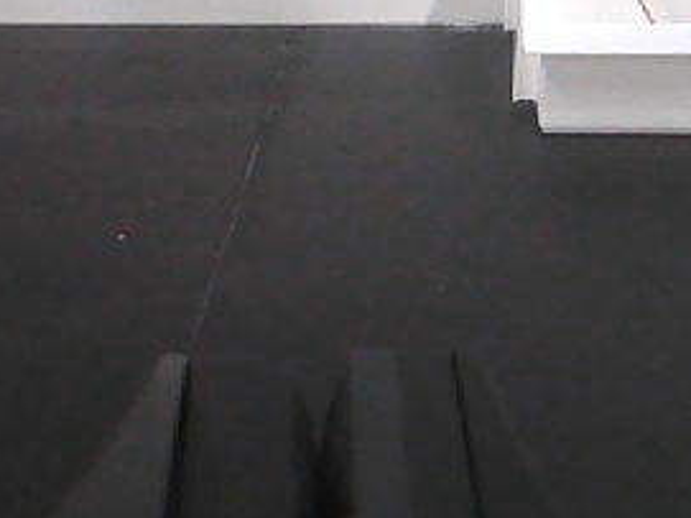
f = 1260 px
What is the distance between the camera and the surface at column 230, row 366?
19.1 in.
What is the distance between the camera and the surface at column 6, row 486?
16.6 in.
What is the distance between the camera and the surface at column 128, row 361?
19.3 in.
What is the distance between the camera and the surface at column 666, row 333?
19.7 in.
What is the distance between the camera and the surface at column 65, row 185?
25.1 in.
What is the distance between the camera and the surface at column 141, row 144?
26.9 in.
